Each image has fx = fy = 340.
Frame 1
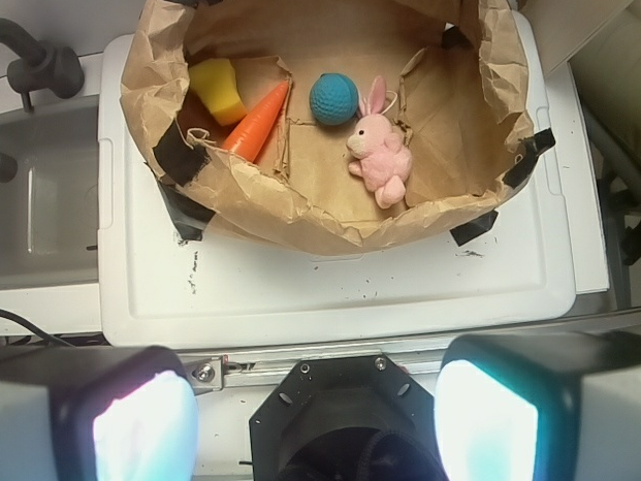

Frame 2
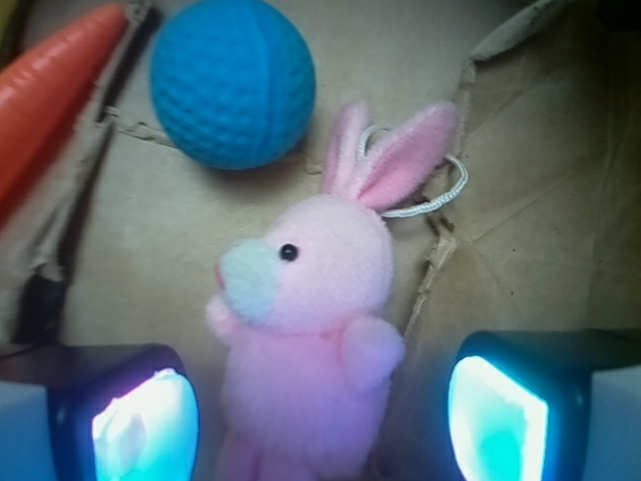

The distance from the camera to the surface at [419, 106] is 10.2 centimeters.
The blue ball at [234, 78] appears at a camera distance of 7.0 centimeters.
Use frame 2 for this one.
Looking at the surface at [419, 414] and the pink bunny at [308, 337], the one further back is the surface at [419, 414].
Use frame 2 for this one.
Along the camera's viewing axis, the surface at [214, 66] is 6.9 centimeters out.
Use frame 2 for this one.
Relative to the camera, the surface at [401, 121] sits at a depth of 10.2 centimeters.
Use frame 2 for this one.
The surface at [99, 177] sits 9.8 centimeters from the camera.
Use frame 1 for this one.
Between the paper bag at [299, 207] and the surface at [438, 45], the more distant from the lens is the surface at [438, 45].
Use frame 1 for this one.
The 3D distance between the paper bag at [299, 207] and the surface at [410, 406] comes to 18.1 centimeters.
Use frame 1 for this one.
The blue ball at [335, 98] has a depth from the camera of 26.9 centimeters.
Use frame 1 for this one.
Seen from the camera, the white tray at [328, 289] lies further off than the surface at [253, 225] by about 10.3 centimeters.
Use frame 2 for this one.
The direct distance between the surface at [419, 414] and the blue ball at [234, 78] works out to 9.6 centimeters.
